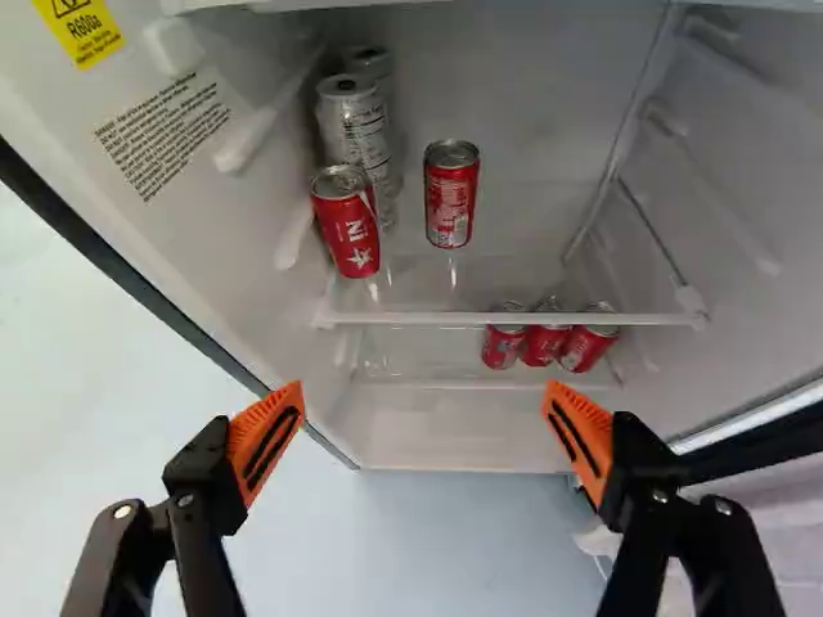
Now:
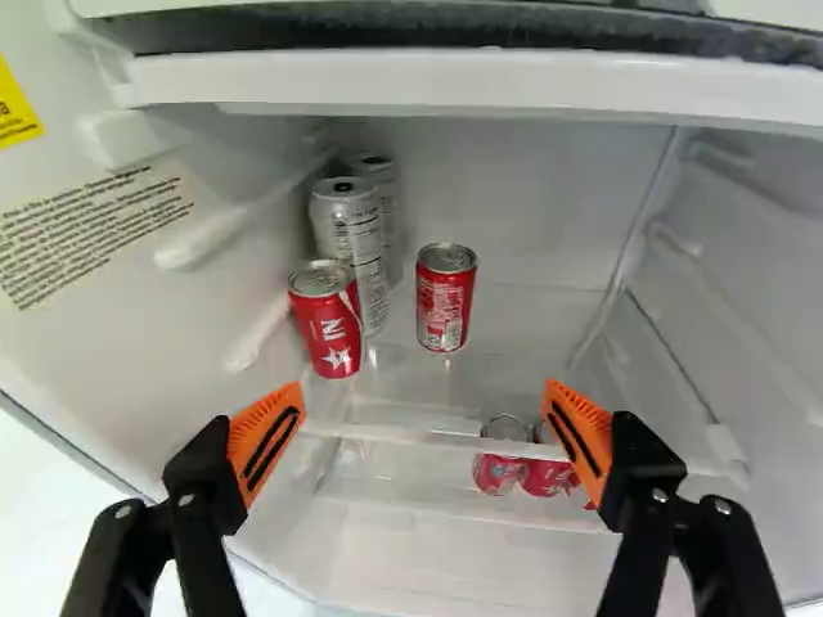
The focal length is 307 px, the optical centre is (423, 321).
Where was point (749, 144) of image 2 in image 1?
[737, 16]
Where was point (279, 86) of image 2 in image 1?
out of view
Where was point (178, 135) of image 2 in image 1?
[209, 39]
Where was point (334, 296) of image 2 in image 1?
[355, 197]
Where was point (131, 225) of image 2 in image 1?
[194, 130]
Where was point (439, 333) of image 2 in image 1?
[447, 230]
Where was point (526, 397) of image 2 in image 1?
[524, 292]
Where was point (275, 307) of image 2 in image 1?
[303, 212]
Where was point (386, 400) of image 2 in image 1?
[398, 305]
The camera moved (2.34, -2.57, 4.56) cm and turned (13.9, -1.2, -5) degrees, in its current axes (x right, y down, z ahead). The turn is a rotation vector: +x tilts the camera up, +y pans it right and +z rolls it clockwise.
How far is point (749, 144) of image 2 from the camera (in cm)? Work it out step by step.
In image 1: (737, 16)
Lens distortion: too large to triangulate
Depth ~ 25.5 cm
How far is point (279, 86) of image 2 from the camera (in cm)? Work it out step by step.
In image 1: out of view, so can't triangulate
Depth ~ 11.4 cm
